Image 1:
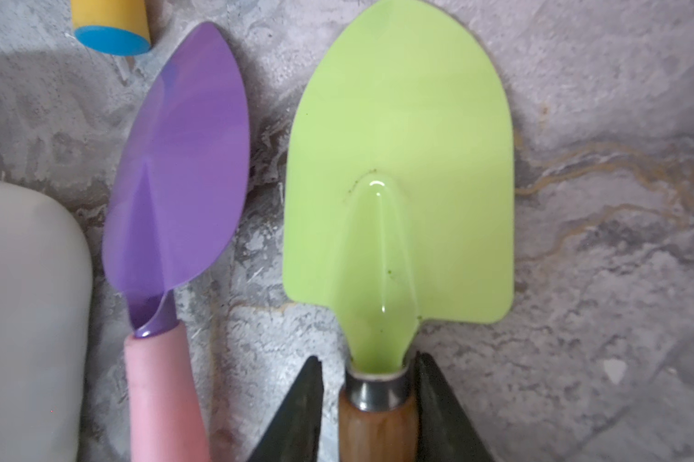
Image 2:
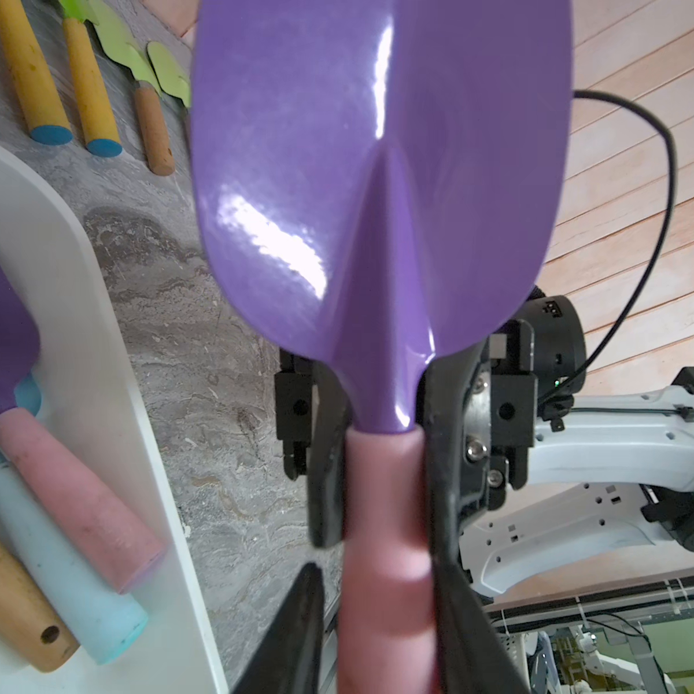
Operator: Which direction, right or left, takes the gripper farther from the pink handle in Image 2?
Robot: Right.
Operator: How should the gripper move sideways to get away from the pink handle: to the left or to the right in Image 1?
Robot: Right.
